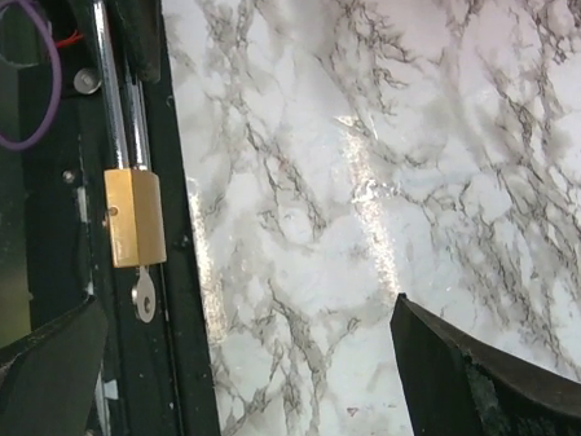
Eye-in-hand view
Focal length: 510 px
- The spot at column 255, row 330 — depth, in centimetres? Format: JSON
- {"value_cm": 42}
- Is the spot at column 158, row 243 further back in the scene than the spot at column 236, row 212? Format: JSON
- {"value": false}
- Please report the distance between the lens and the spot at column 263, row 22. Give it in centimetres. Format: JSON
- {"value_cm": 51}
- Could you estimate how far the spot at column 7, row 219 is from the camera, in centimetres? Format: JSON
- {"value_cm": 48}
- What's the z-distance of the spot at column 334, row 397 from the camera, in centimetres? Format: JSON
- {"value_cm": 40}
